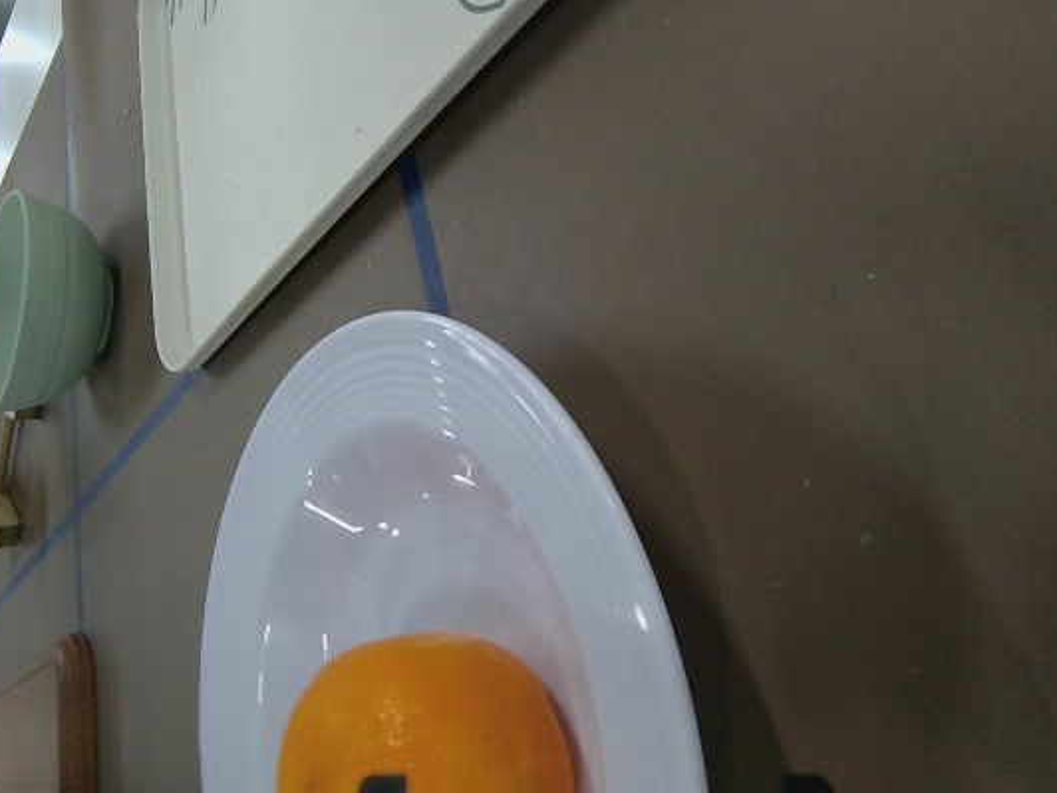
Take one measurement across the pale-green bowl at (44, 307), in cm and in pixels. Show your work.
Physical size ≈ 11.9 cm
Edge pixels: (29, 408), (60, 208)
Apparent size = √((60 - 29)² + (408 - 208)²) = 202 px
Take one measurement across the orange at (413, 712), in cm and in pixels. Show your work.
Physical size ≈ 6.2 cm
Edge pixels: (293, 712), (555, 712)
Apparent size = 555 - 293 = 262 px
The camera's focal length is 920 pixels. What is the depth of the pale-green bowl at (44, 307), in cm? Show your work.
Distance = focal length × physical size / apparent size = 920 × 11.9 / 202 = 54.2 cm
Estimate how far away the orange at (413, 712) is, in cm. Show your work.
Distance = focal length × physical size / apparent size = 920 × 6.2 / 262 = 21.8 cm
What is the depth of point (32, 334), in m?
0.506
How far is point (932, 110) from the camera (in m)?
0.174
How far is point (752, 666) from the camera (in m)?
0.191
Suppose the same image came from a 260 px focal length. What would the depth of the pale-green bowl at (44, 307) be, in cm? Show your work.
Distance = focal length × physical size / apparent size = 260 × 11.9 / 202 = 15.3 cm
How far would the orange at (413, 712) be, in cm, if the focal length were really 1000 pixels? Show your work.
Distance = focal length × physical size / apparent size = 1000 × 6.2 / 262 = 23.7 cm
